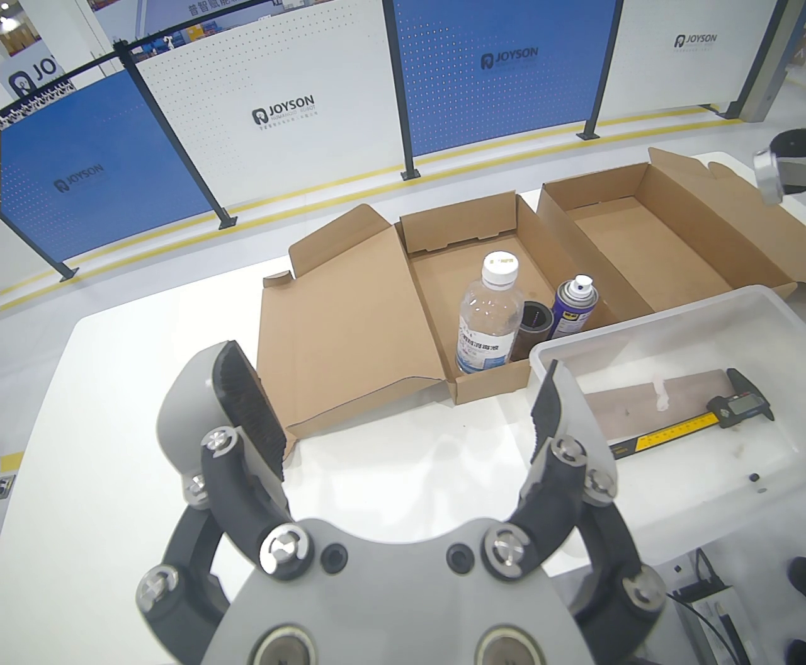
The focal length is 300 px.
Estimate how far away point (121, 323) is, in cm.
57.5
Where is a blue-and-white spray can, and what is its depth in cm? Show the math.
Location: (575, 298)
Edge pixels: (554, 303), (590, 312)
Size in pixels = sqrt((590 - 554)^2 + (312 - 303)^2) = 37 px
True size: about 3.9 cm
Distance = focal length * true size / size in pixels = 300 * 3.9 / 37 = 31.6 cm
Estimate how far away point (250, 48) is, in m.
1.584
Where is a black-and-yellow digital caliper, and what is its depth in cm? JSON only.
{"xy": [726, 412], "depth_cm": 31.5}
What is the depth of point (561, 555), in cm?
28.3
